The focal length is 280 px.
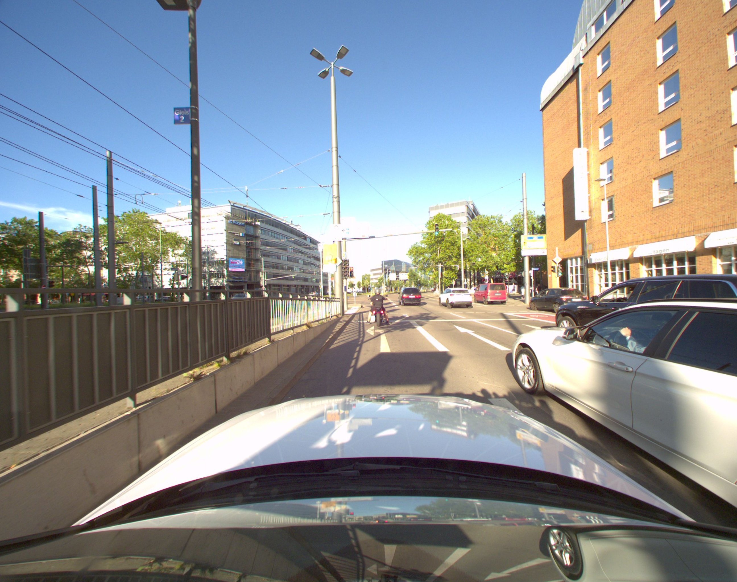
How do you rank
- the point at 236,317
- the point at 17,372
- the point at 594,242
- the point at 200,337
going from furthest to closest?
the point at 594,242
the point at 236,317
the point at 200,337
the point at 17,372

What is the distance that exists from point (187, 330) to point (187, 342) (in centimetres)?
13

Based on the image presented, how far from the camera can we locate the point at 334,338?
8650 mm

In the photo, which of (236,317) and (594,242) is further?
(594,242)

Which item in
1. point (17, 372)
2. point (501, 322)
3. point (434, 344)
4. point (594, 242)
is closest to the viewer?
point (17, 372)

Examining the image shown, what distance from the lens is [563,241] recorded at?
2575 centimetres

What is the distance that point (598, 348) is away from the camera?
273 cm

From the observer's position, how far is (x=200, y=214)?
3.41 meters

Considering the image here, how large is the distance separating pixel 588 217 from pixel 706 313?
2566 cm

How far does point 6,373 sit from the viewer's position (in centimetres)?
153

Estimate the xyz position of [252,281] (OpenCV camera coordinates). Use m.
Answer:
(-33.80, -2.14, 76.84)

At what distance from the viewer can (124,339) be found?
88.2 inches

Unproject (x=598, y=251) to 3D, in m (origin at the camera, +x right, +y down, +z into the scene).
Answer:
(17.64, -2.96, 21.67)

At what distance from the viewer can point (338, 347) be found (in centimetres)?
725

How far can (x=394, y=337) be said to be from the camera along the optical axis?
8.71m

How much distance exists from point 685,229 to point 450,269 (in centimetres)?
5617

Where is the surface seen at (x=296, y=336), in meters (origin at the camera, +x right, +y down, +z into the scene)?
(-1.80, 1.07, 6.42)

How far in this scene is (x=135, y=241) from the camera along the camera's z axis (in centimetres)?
6091

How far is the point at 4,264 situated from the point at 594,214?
266 ft

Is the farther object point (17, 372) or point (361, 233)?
point (361, 233)

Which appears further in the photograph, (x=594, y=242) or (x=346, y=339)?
(x=594, y=242)

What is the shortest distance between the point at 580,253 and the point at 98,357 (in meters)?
29.6

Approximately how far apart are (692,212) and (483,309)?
39.4ft
